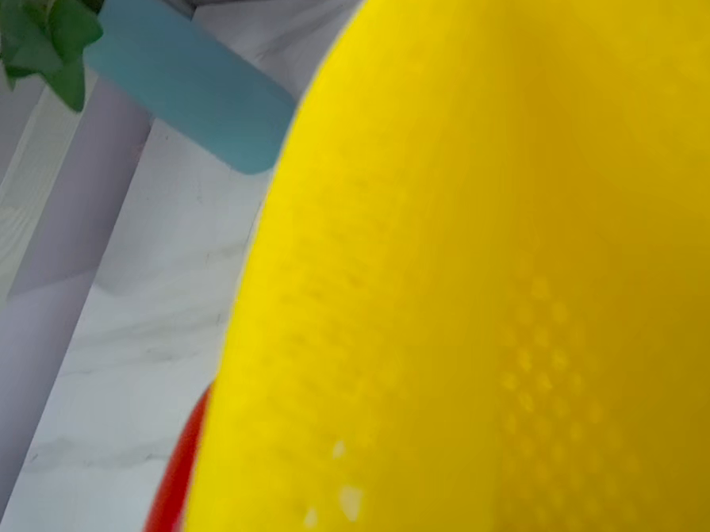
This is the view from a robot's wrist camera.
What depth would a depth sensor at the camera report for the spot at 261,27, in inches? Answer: 25.7 inches
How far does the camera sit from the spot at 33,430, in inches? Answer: 28.5 inches
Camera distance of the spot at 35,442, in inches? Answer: 27.2 inches
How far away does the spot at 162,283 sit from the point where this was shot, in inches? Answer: 24.9 inches
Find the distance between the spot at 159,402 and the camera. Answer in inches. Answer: 22.8 inches
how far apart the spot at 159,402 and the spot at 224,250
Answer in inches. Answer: 6.6 inches
